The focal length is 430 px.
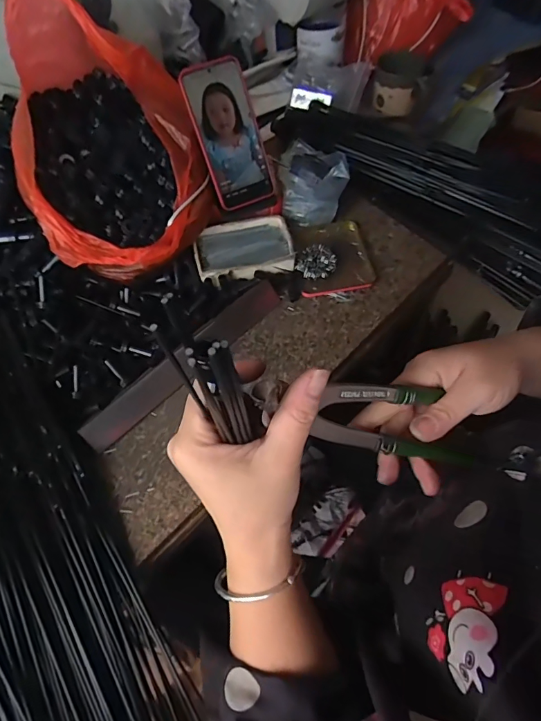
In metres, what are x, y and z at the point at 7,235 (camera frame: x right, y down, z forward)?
(-0.320, -0.152, 0.518)

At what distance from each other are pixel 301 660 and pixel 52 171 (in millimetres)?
549

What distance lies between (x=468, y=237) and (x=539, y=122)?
1.055 m

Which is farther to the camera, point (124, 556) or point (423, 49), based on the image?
point (423, 49)

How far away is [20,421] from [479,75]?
122.5cm

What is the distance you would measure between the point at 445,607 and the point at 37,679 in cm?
33.5

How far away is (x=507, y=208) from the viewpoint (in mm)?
554

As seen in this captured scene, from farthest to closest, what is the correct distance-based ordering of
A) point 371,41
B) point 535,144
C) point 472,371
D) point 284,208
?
point 535,144, point 371,41, point 284,208, point 472,371

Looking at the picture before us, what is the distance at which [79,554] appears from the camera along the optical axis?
1.324 feet

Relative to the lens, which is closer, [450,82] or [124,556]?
[124,556]

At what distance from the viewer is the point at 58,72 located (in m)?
0.544

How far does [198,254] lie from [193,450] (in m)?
0.399

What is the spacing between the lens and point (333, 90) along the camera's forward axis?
741 millimetres

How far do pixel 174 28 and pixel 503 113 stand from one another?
3.501 ft

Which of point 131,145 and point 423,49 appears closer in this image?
point 131,145

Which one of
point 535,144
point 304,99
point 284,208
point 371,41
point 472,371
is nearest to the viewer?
point 472,371

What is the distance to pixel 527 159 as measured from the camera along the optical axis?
4.294ft

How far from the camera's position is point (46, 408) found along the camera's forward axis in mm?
470

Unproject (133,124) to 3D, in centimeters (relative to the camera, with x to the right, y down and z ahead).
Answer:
(-17.2, -29.5, 53.4)

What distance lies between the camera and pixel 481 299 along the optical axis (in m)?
1.377

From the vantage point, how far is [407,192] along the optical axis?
0.611 meters

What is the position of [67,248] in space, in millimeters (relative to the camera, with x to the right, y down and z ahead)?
(-235, -129, 493)

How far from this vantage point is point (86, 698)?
35.2 cm
